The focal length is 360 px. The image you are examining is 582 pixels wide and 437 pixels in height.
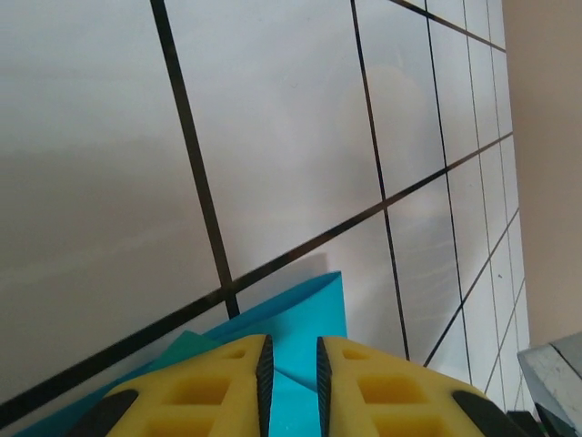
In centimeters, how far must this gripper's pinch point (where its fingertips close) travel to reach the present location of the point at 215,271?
2.9

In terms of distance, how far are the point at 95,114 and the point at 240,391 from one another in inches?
2.41

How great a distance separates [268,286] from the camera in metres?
0.110

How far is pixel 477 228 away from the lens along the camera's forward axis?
0.305 meters

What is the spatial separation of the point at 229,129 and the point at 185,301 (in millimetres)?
47

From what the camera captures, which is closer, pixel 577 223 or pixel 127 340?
pixel 127 340

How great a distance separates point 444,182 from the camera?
24.1 cm

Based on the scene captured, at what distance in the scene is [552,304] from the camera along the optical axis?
1.811 feet

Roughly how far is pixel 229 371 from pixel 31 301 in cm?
3.8

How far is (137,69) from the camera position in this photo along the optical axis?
0.263 ft

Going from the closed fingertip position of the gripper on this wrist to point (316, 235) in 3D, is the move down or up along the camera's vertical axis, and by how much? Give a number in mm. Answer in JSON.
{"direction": "up", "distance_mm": 29}

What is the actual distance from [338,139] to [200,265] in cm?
7.9

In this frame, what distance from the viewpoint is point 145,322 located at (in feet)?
0.261

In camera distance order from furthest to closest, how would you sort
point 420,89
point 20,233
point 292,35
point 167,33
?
point 420,89
point 292,35
point 167,33
point 20,233

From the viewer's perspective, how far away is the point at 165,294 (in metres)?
0.084

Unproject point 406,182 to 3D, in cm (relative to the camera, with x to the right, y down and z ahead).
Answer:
(6.2, -2.0, 19.1)

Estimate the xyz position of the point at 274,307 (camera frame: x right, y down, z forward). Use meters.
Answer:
(-0.005, 0.026, 0.109)

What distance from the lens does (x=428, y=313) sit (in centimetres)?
21.1

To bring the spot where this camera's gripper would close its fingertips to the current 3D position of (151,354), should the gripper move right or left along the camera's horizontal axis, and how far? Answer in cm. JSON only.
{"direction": "left", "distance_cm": 3.2}

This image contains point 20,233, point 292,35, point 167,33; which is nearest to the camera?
point 20,233

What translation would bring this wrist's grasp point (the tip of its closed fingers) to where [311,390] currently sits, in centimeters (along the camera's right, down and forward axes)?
(0.6, 2.1, 2.3)

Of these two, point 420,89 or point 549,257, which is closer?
point 420,89

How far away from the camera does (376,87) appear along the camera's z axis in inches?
6.64

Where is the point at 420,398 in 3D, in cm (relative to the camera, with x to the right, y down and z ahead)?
(2.3, 3.1, 6.2)

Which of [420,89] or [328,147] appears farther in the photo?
[420,89]

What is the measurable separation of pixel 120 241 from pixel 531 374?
11.9cm

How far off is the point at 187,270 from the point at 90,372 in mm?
29
